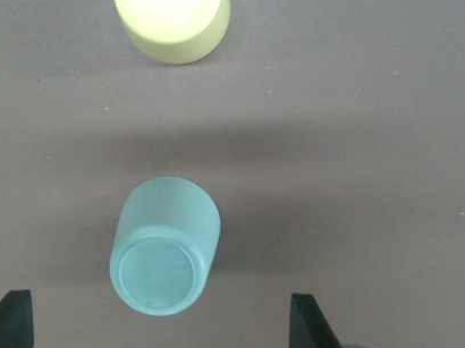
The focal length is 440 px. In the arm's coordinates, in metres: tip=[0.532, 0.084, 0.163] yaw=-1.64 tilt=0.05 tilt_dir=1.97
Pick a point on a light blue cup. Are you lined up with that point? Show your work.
Light blue cup: pixel (167, 232)
Where the gripper would land: (181, 224)
Offset right in the picture ~ -0.007 m
Offset up in the picture ~ -0.001 m
Picture right, in the arm's axes = (cos(yaw), sin(yaw)) = (cos(-1.64), sin(-1.64)) = (-0.069, -0.998)
Picture up, in the arm's axes = (-sin(yaw), cos(yaw)) = (0.998, -0.069)
Move = offset right * picture right + offset up * picture up = -0.007 * (-0.069, -0.998) + (-0.001) * (0.998, -0.069) = (-0.001, 0.007) m
Goal = tip + move = (0.532, 0.084) + (-0.001, 0.007) = (0.531, 0.091) m
Length of the move = sqrt((-0.001)**2 + 0.007**2) = 0.007 m
Lined up (within 0.02 m)? 0.007 < 0.02, so yes
